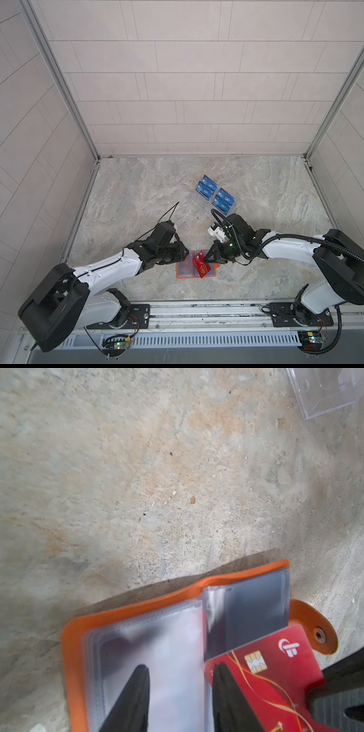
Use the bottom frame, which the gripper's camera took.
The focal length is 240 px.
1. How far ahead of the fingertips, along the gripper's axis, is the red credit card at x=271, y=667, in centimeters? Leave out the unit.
2.6
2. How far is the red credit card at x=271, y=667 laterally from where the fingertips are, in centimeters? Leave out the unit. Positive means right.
5.0
